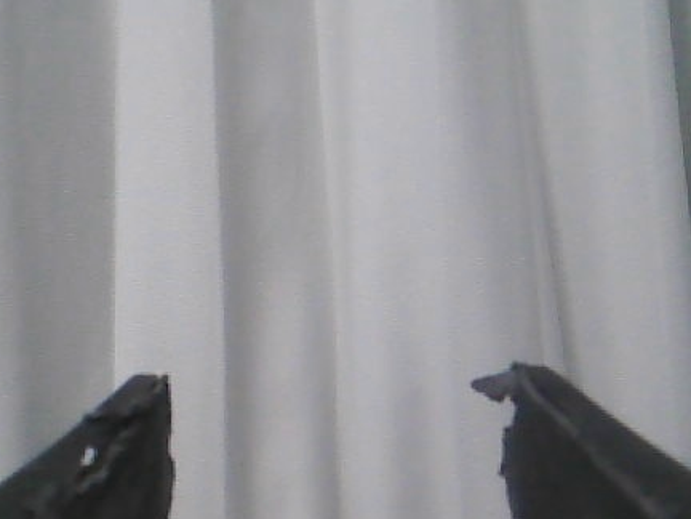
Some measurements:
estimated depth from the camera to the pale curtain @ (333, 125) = 26.3 inches
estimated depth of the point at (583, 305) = 26.4 inches
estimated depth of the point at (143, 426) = 3.7 inches
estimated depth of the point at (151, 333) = 25.5 inches
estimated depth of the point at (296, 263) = 26.7 inches
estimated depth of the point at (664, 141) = 25.5 inches
